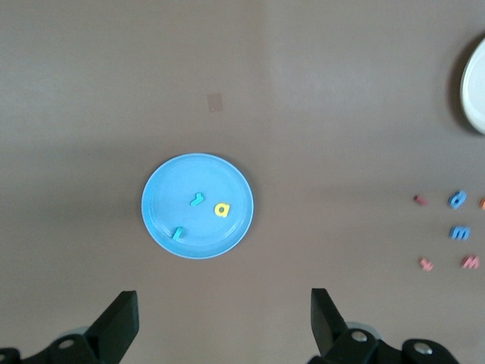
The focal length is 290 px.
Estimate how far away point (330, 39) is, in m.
0.49
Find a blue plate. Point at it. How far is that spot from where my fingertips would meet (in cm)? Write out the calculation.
Where the fingertips would meet: at (226, 296), depth ~ 16.4 cm
Blue plate: at (198, 202), depth ~ 53.9 cm
Ahead = object depth - fingertip depth = 53.9 - 16.4 = 37.5 cm
Right of the fingertips ~ -7.5 cm
Down from the fingertips ~ -3.0 cm
Straight-line distance = sqrt(ahead**2 + right**2 + down**2) = sqrt(37.5**2 + (-7.5)**2 + (-3.0)**2) = 38.4 cm
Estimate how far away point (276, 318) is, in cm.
63.6
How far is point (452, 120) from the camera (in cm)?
55.1
